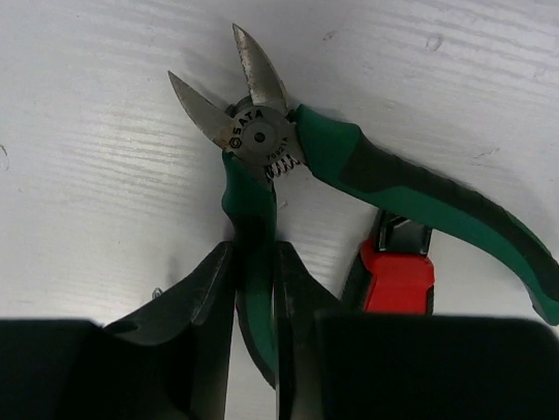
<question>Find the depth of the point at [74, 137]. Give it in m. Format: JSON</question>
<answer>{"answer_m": 0.119}</answer>
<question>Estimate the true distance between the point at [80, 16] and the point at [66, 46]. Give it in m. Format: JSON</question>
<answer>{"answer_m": 0.009}</answer>
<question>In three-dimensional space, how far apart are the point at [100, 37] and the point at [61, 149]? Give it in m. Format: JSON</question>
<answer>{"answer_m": 0.037}</answer>
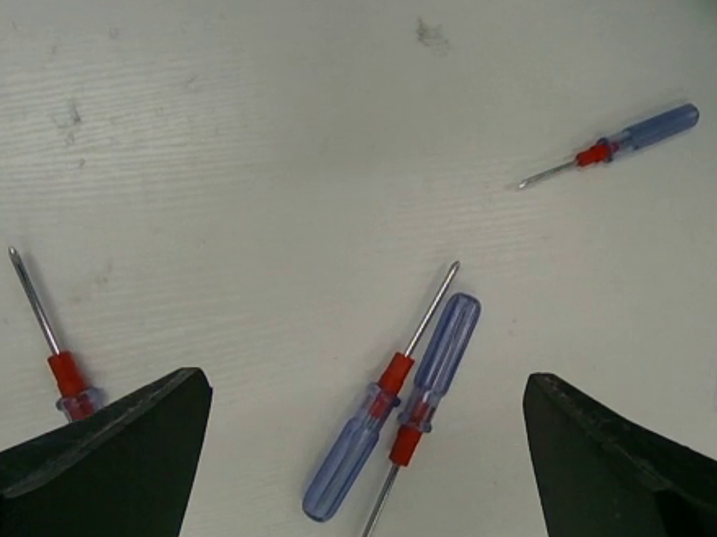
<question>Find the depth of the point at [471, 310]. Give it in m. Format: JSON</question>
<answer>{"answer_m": 0.358}</answer>
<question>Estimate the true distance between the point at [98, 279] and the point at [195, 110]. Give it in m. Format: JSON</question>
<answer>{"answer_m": 0.100}</answer>
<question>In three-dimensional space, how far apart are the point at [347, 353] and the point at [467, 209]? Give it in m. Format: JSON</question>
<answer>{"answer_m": 0.107}</answer>
